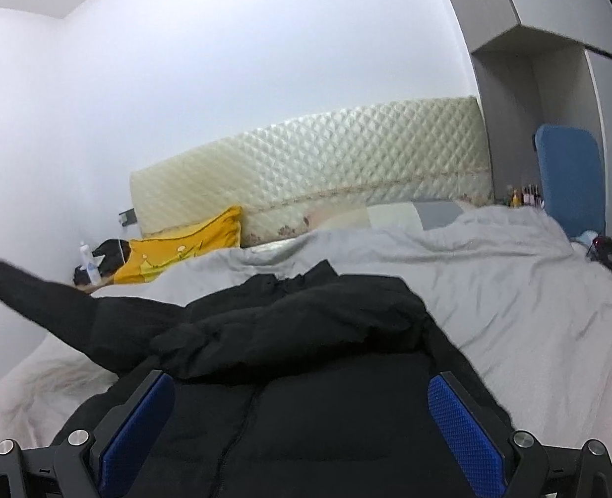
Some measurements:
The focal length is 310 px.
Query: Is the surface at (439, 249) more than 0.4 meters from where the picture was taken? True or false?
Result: True
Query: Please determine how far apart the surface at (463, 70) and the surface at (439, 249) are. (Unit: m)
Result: That's roughly 1.037 meters.
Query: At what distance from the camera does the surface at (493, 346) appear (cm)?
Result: Depth: 38.7 centimeters.
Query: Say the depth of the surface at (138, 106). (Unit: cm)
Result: It's 135.0 centimeters away.
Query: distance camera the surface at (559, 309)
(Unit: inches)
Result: Somewhere near 16.0 inches.
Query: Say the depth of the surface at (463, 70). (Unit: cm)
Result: It's about 113.8 centimeters away.
